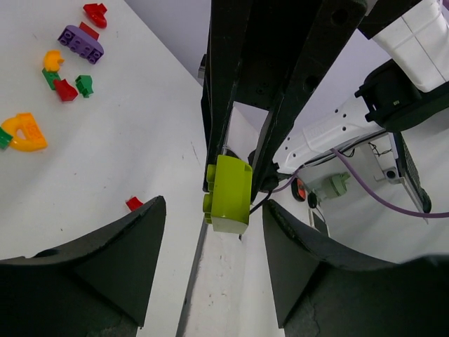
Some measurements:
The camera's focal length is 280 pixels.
my fingertips and the purple brick, less than 20 centimetres apart?
1) No 2) Yes
=> 1
The green lego located at (x=226, y=203) sideways from the fingers: how far?
=> Right 0.8 centimetres.
Work out how far the green lego located at (x=226, y=203) is from the camera's viewpoint.
1) 3.3 centimetres 2) 1.7 centimetres 3) 12.8 centimetres 4) 6.5 centimetres
=> 3
